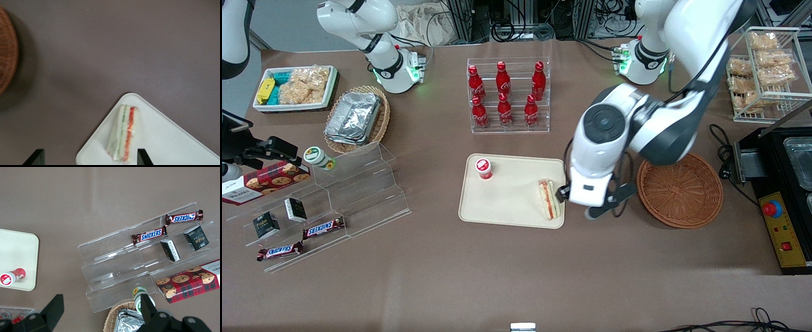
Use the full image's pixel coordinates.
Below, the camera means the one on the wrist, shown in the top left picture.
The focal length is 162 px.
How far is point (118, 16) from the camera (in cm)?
42.7
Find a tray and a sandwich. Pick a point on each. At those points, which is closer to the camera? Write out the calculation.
Tray: at (178, 151), depth: about 44.7 cm
Sandwich: at (124, 133), depth: about 39.0 cm
Depths: 39.0 < 44.7
Closer: sandwich
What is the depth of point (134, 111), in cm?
44.0
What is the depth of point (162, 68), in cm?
43.4
